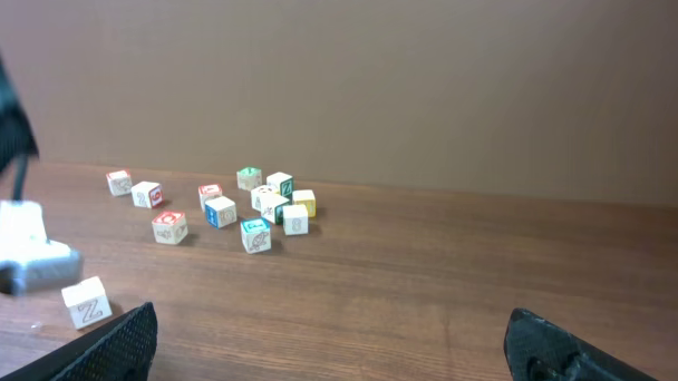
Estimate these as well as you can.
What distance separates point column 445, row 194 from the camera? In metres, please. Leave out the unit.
0.61
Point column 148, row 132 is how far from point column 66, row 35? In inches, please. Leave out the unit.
8
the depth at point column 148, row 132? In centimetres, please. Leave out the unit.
64
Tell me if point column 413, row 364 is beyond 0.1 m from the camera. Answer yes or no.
Yes
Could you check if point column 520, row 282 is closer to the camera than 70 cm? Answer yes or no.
Yes
